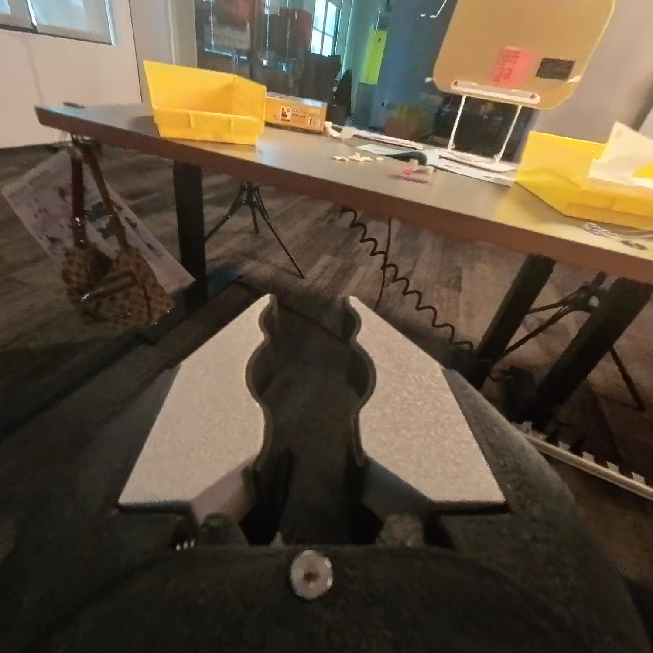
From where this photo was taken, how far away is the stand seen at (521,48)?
0.89 m
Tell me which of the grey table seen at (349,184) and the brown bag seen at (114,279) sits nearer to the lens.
the grey table
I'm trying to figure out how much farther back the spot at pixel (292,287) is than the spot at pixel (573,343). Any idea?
0.66 m
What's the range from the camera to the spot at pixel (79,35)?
2.83 m
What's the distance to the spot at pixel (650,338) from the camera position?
1.77 m
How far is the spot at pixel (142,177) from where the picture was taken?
2.61 m
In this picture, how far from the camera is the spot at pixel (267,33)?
4.19 m
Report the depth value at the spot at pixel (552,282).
2.17 m
